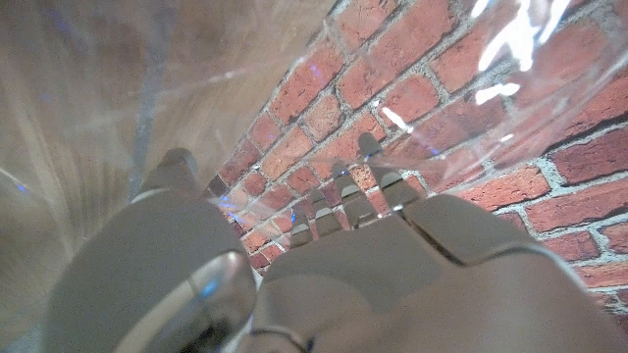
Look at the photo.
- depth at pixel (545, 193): 0.339 m
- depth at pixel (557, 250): 0.374 m
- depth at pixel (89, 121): 0.167 m
